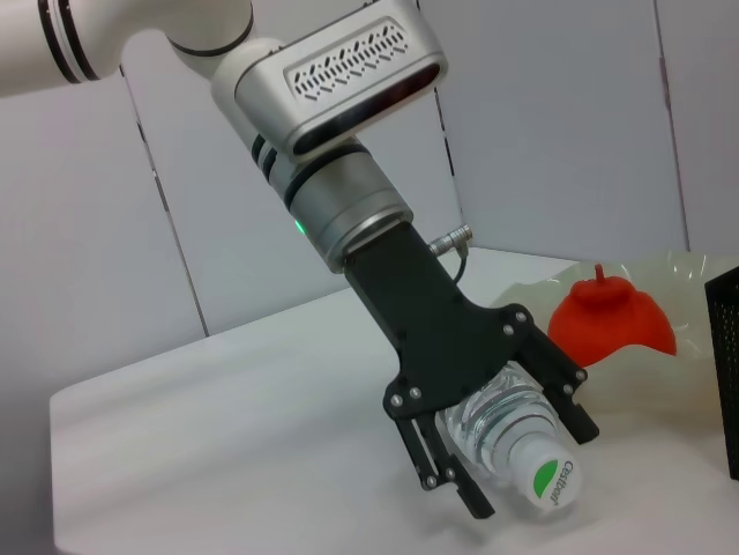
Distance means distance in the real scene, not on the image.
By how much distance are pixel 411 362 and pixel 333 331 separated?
0.457 metres

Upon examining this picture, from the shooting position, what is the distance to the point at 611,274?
1.988 ft

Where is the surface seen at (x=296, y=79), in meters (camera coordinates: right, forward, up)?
(-0.039, 0.340, 0.097)

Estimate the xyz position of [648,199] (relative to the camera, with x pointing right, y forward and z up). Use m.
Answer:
(0.275, 0.716, 0.081)

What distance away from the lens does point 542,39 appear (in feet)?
2.587

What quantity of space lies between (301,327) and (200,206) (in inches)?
8.38

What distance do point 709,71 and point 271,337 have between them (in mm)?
539

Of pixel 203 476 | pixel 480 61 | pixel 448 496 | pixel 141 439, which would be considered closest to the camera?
pixel 448 496

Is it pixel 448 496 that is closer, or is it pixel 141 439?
pixel 448 496

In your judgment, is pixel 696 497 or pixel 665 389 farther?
pixel 665 389

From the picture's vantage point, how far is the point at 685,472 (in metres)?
0.390

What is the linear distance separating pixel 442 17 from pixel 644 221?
0.415m

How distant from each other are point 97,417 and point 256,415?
0.660 ft

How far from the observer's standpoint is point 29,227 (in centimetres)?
83.1

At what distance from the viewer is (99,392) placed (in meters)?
0.798

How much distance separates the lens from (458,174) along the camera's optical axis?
1032mm

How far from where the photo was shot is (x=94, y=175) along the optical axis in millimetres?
853

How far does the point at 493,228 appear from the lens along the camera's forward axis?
99.2 centimetres

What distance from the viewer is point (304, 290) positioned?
980 millimetres

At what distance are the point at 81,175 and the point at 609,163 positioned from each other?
610 mm

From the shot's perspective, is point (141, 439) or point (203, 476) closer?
point (203, 476)

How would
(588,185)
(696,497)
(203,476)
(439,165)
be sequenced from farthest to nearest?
(439,165) > (588,185) > (203,476) > (696,497)

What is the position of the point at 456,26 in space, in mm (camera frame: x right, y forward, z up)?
(105, 928, 334)
